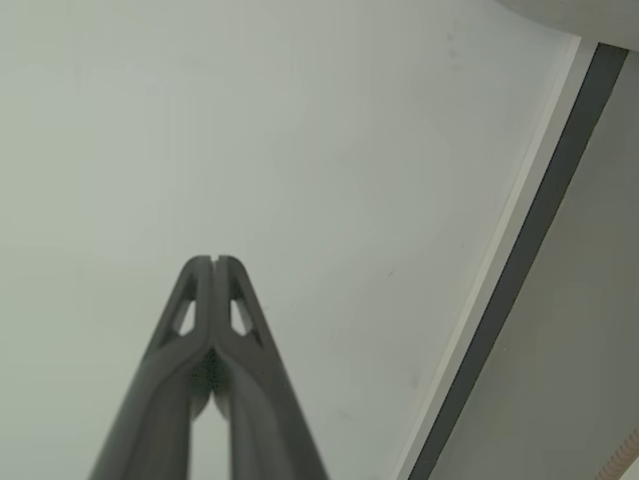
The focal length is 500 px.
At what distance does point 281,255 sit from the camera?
0.635 meters

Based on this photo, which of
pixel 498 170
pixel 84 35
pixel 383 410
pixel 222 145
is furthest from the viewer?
pixel 383 410

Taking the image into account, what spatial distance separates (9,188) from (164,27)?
254 millimetres

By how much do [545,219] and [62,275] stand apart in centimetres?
62.3

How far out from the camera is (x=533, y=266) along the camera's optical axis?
0.747 metres

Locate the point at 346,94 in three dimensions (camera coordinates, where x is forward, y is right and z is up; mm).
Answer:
(556, 27, 160)

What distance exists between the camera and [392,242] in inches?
26.14

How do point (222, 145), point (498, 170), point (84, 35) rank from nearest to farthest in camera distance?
point (84, 35) < point (222, 145) < point (498, 170)

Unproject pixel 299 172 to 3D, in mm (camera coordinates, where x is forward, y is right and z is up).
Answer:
(586, -26, 80)

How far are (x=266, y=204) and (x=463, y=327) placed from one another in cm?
35.8

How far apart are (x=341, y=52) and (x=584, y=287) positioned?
1.361 feet

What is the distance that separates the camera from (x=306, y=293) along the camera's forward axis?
671 mm

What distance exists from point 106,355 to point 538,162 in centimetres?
61.4

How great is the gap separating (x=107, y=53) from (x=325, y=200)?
29.8 cm

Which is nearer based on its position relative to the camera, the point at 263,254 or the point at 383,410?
the point at 263,254

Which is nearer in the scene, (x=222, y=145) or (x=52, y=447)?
(x=222, y=145)

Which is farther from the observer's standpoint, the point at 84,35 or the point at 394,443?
the point at 394,443

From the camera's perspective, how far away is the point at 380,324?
725mm

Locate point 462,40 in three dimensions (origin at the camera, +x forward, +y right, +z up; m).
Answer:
(0.558, 0.149, 0.213)

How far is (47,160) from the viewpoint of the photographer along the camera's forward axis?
0.505 metres

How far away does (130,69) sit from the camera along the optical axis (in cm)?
48.5

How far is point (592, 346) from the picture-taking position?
0.647 metres

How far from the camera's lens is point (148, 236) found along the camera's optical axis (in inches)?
22.78
